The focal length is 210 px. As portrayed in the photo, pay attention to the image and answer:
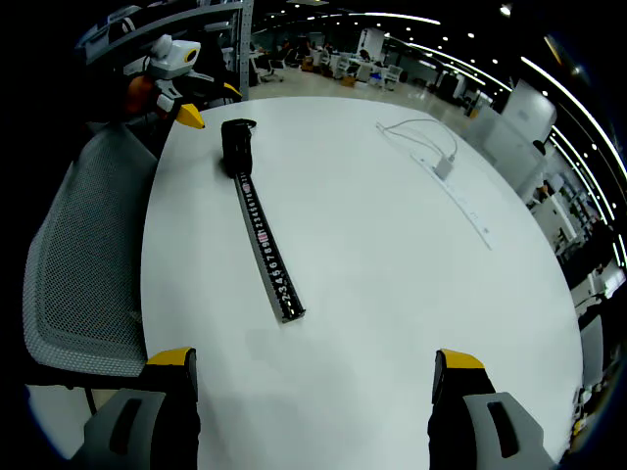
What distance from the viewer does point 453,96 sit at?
10.907 ft

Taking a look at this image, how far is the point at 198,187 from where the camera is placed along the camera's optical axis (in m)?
0.284

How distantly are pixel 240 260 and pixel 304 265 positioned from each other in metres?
0.075

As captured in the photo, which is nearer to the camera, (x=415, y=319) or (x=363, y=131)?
(x=415, y=319)

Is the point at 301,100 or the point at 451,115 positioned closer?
the point at 301,100

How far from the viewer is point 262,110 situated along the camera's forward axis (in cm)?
46.2

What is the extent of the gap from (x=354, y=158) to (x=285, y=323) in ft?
1.069

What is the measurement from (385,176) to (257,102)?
18.32 inches

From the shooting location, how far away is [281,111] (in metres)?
0.467

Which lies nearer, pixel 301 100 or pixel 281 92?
pixel 301 100

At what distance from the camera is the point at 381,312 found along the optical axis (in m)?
0.220

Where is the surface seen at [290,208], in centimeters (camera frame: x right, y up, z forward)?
(-3.6, 5.8, 28.2)

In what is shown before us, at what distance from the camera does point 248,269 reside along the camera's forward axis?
0.742 ft

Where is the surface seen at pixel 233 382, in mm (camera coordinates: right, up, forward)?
(-80, -129, 161)

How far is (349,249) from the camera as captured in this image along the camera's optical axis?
0.259m

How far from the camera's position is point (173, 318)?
181 mm

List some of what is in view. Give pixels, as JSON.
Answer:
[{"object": "grey mesh chair", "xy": [78, 264]}]

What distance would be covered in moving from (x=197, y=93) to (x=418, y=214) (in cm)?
40.5
